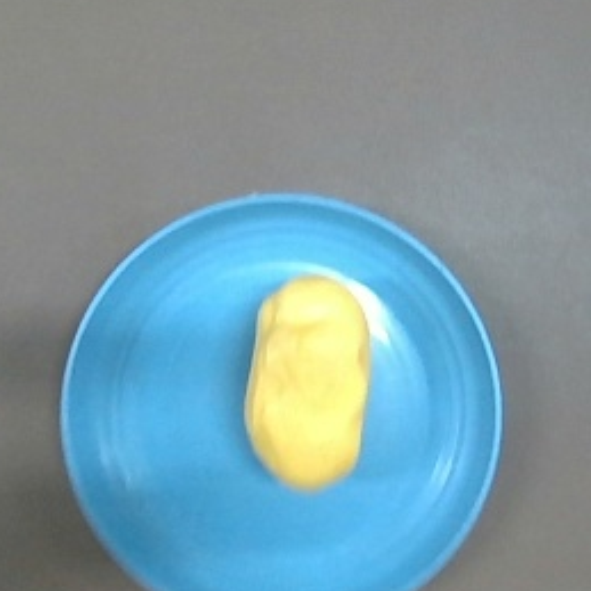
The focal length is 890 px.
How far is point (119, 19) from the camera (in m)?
0.412
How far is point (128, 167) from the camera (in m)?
0.416
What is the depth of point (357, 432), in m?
0.377
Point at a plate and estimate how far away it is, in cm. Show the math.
Pixel: (247, 553)
Endpoints: (62, 414), (500, 414)
Apparent span = 500 - 62 = 438 px
Actual span: about 20.1 cm
Depth = focal length * actual span / apparent span = 890 * 20.1 / 438 = 40.8 cm
